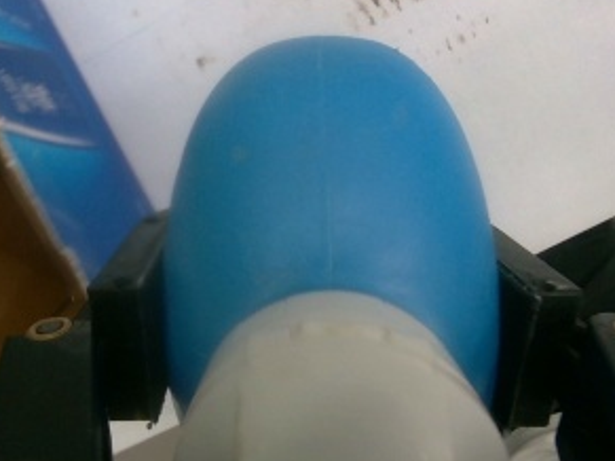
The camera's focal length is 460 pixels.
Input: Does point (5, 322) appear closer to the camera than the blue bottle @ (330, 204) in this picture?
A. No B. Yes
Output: A
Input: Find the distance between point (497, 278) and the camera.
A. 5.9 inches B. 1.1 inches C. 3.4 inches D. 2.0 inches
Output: C
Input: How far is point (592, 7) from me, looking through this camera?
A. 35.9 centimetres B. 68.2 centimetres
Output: A
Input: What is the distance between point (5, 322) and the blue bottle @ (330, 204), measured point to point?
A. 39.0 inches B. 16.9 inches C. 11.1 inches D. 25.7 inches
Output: C
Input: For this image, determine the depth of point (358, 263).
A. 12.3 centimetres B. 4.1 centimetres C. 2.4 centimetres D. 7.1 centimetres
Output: D
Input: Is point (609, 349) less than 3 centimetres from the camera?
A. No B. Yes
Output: A
